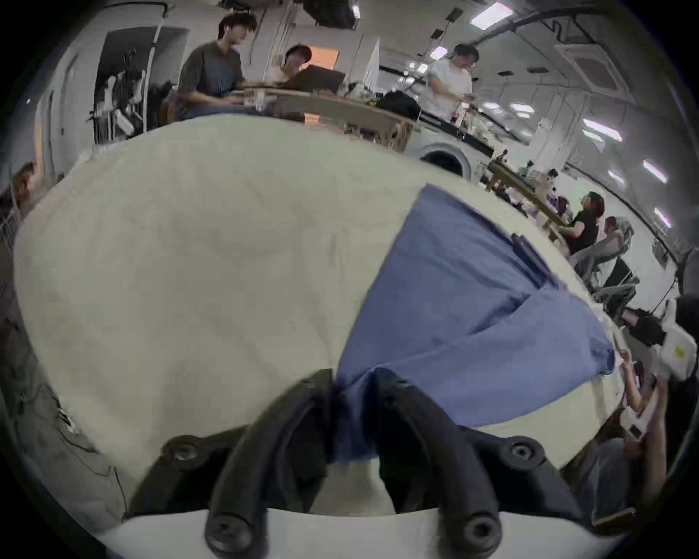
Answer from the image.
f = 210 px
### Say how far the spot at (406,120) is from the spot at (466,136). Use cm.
Estimated: 43.3 cm.

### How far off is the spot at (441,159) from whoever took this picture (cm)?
114.6 cm, roughly.

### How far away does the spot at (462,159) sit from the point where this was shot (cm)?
Around 110.2 cm.

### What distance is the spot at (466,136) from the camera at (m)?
It's 0.980 m away.

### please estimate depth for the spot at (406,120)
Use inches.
Roughly 35.9 in.

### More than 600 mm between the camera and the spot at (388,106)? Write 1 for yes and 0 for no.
1

